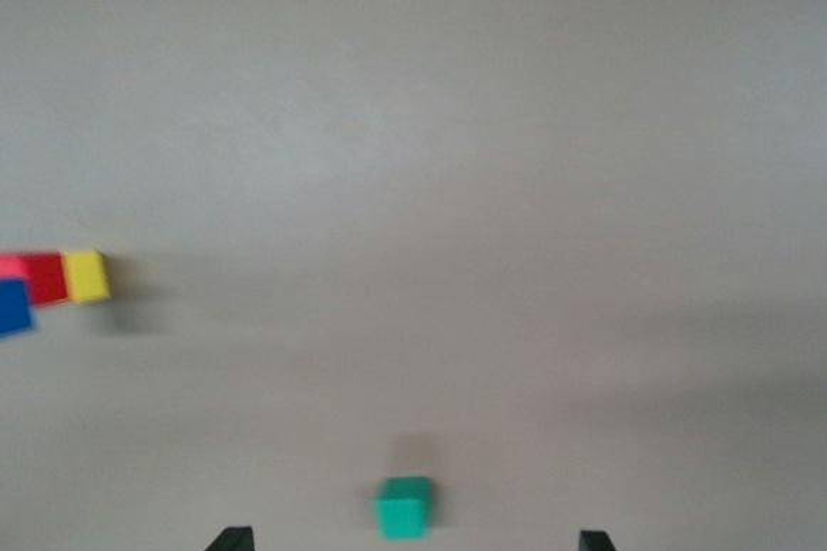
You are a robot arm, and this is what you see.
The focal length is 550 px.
[request] Suppose another picture is butted against this photo's left edge. Is the blue block seen at (17, 319) nearer that shared border than the opposite edge?
(A) yes
(B) no
[reply] A
[request] If an object at the centre and the yellow cube seen at (83, 266) were listed from left to right, would the yellow cube seen at (83, 266) be listed before or after the centre object?
(A) after
(B) before
[reply] B
